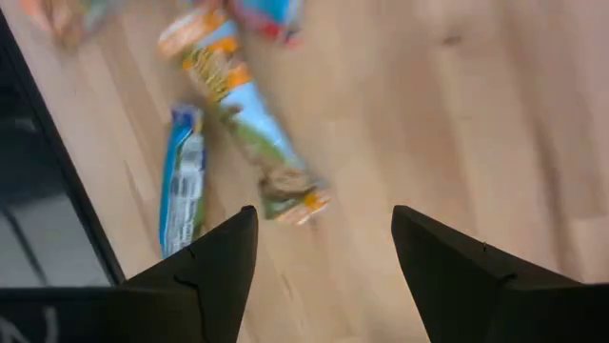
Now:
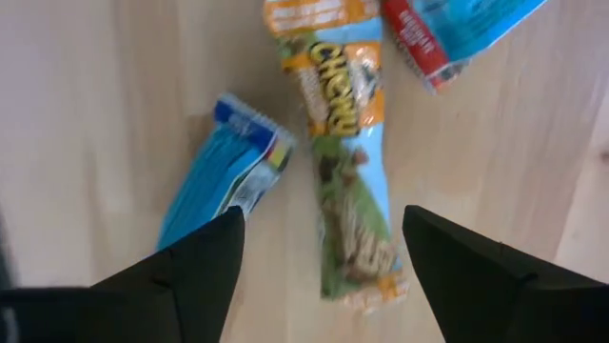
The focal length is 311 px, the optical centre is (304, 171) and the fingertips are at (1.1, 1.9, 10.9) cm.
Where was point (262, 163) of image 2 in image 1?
[192, 134]
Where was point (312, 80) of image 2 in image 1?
[195, 73]
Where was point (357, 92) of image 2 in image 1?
[221, 68]
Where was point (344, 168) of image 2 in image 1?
[229, 119]
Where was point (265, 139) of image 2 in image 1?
[189, 120]
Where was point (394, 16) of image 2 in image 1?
[240, 15]
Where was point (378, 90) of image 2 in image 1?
[239, 62]
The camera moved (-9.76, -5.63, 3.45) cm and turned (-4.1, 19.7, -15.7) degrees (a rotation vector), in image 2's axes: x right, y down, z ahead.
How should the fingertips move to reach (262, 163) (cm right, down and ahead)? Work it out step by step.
Match in image 1: (192, 134)
Lens distortion: small
Corrected for the turn = (192, 134) rotated by (4.1, -19.7, 15.7) degrees = (69, 48)
Shift in x = 69 - 262 = -193 px
Pixels from centre = 69 - 304 = -235 px
Depth = (focal length × move right - pixels from centre × move ahead) / shift = (311 × (-9.76) - (-235) × 3.45) / (-193) = (-3035.36 - (-810.75)) / (-193) = -2224.61 / (-193) = 11.5 cm
Right of the camera = (x - centre x) × depth / focal length = (262 - 304) × 11.5 / 311 = -1.6 cm
Down from the camera = (y - centre y) × depth / focal length = (163 - 171) × 11.5 / 311 = -0.3 cm
Offset = (right, down, depth) - fingertips = (-1.6, -0.3, 11.5) - (1.1, 1.9, 10.9) = (-2.7, -2.2, 0.6) cm
If I closed now, would that point be between the fingertips? maybe
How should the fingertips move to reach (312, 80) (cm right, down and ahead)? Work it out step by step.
Match in image 1: (195, 73)
Lens distortion: small
Corrected for the turn = (195, 73) rotated by (4.1, -19.7, 15.7) degrees = (92, -23)
Shift in x = 92 - 312 = -220 px
Pixels from centre = 92 - 304 = -212 px
Depth = (focal length × move right - pixels from centre × move ahead) / shift = (311 × (-9.76) - (-212) × 3.45) / (-220) = (-3035.36 - (-731.4)) / (-220) = -2303.96 / (-220) = 10.5 cm
Right of the camera = (x - centre x) × depth / focal length = (312 - 304) × 10.5 / 311 = 0.3 cm
Down from the camera = (y - centre y) × depth / focal length = (80 - 171) × 10.5 / 311 = -3.1 cm
Offset = (right, down, depth) - fingertips = (0.3, -3.1, 10.5) - (1.1, 1.9, 10.9) = (-0.8, -5.0, -0.4) cm
If I closed now, would that point be between the fingertips? no
